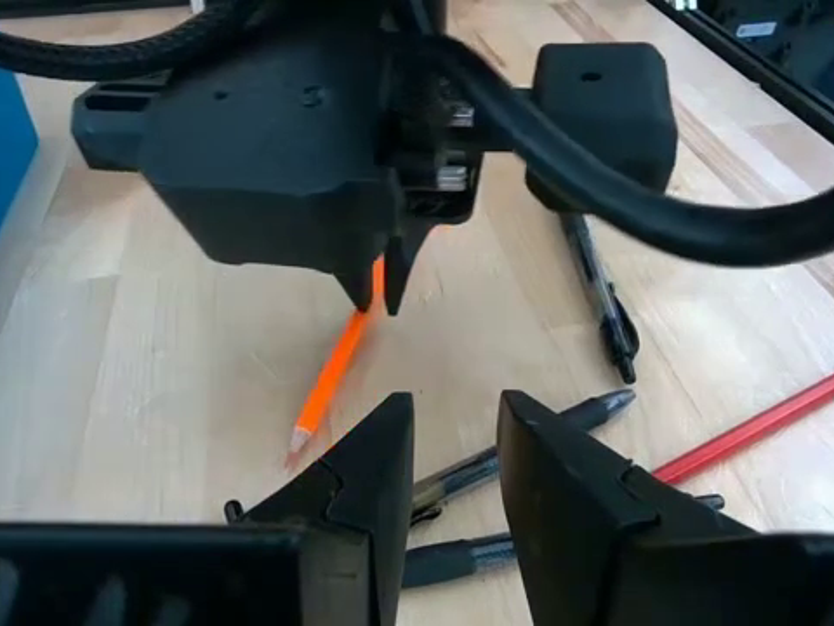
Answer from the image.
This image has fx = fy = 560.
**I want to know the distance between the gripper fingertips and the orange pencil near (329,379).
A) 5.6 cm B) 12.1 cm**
B

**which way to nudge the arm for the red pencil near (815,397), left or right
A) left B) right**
B

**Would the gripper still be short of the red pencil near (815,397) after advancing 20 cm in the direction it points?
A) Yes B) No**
B

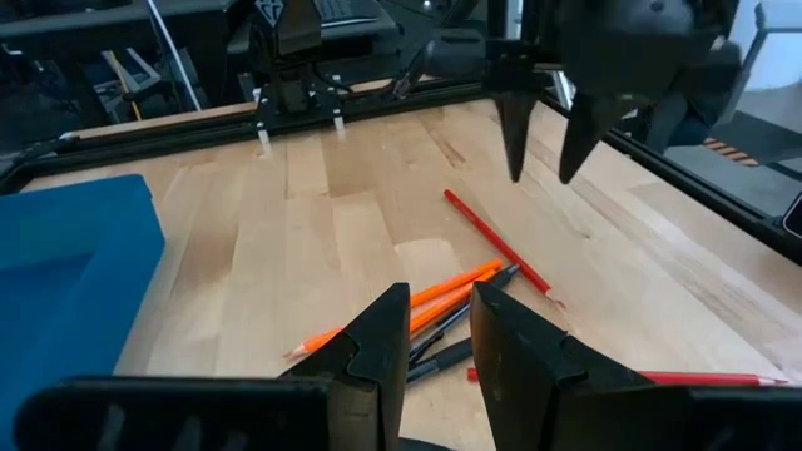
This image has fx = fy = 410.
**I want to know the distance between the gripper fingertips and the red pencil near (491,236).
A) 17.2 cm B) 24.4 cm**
B

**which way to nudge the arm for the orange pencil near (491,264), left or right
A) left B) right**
B

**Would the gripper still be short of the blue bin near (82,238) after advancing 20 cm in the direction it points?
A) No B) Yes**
B

